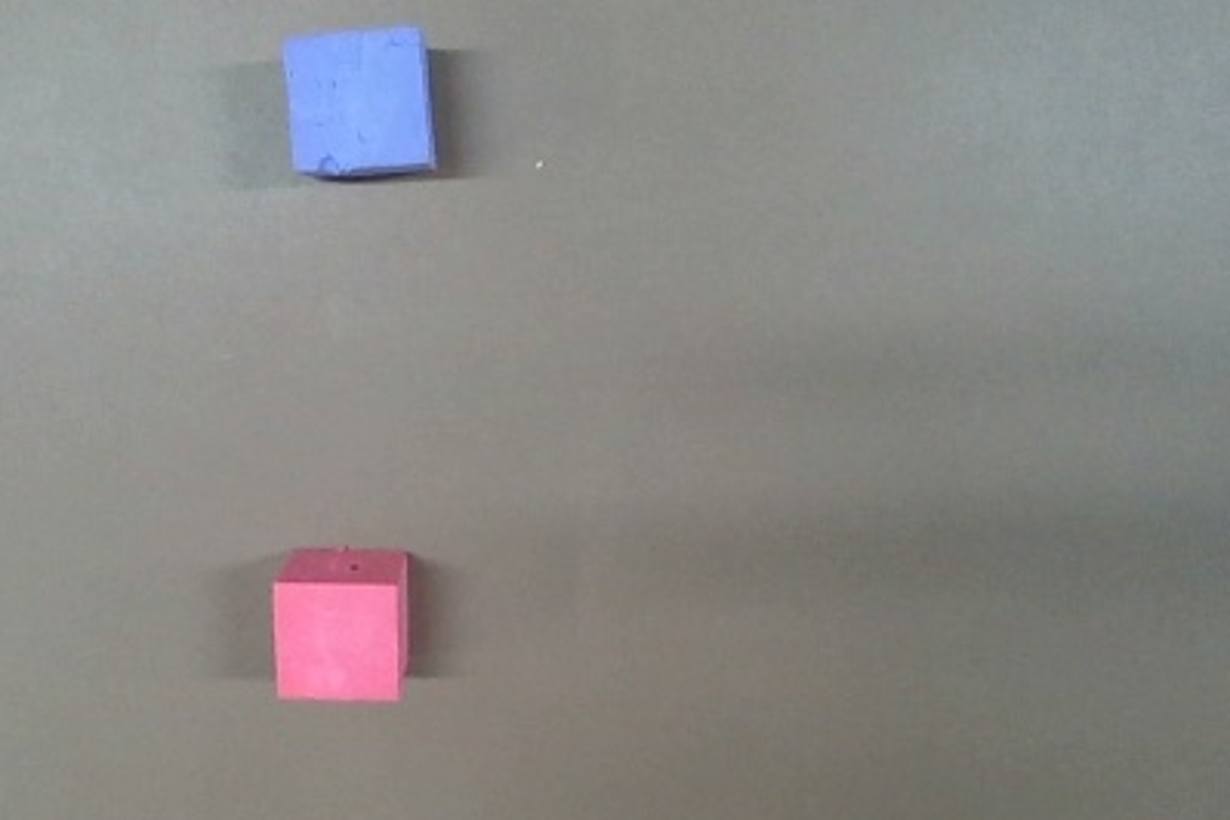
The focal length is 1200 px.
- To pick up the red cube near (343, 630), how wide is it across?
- ~65 mm
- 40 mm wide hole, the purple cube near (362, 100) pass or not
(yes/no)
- no
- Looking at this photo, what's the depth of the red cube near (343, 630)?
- ~573 mm
